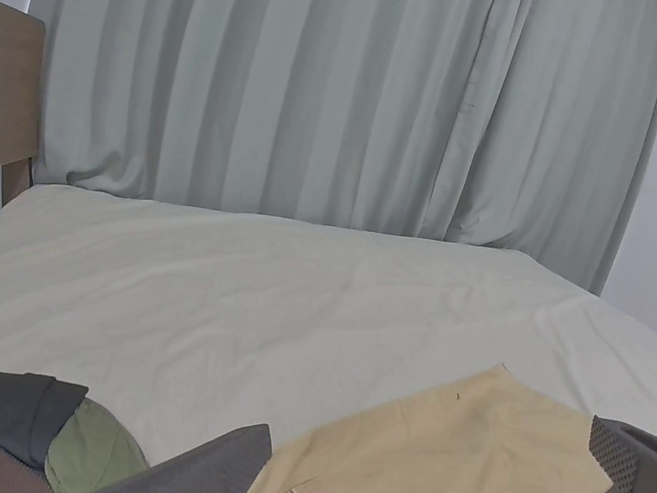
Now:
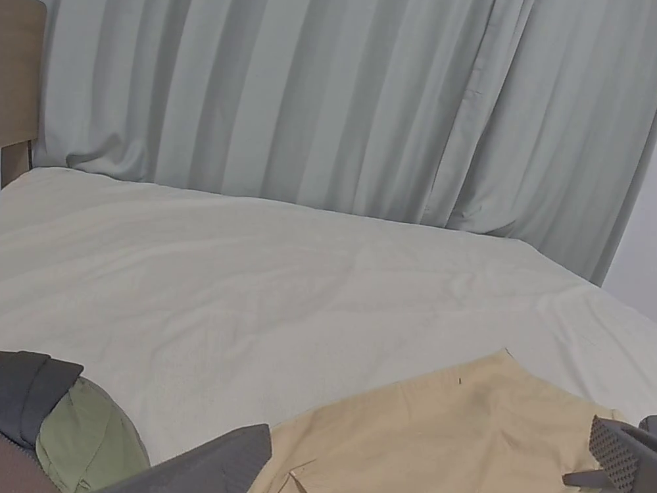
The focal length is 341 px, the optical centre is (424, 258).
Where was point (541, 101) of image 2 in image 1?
[537, 112]
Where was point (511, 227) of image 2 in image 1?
[509, 238]
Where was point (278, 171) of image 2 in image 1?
[277, 186]
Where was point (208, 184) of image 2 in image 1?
[207, 200]
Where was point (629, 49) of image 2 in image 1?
[623, 58]
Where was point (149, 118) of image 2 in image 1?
[148, 135]
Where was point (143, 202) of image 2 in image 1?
[143, 219]
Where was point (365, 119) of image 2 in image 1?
[363, 133]
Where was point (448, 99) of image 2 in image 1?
[444, 112]
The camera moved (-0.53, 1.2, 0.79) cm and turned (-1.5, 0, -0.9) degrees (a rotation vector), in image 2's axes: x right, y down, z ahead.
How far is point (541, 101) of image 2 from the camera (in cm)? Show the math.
In image 1: (537, 112)
Lens distortion: too large to triangulate
Estimated depth ≈ 136.4 cm
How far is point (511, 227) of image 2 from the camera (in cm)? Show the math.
In image 1: (509, 238)
Lens distortion: small
With the camera's turn undone = (509, 238) rotated by (1.5, 0, 0.9) degrees = (510, 230)
Shift in y = 230 - 227 = 3 px, too small to triangulate
Estimated depth ≈ 163.3 cm
